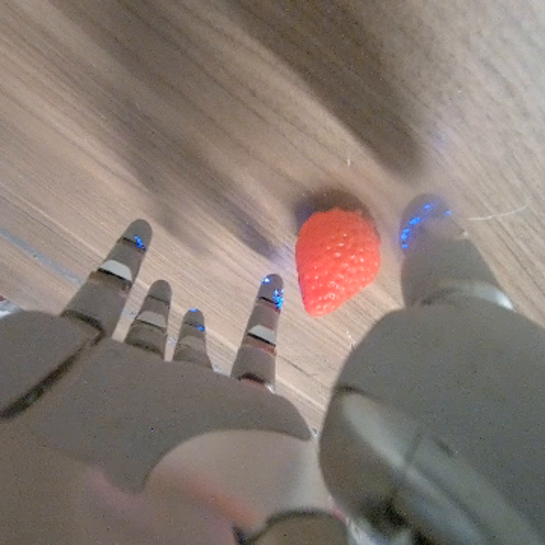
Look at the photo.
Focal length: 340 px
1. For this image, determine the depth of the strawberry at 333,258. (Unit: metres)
The camera is separated from the strawberry at 333,258 by 0.144 metres.
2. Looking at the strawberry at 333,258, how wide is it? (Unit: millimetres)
To fit around the strawberry at 333,258, the fingers should spread 36 millimetres.
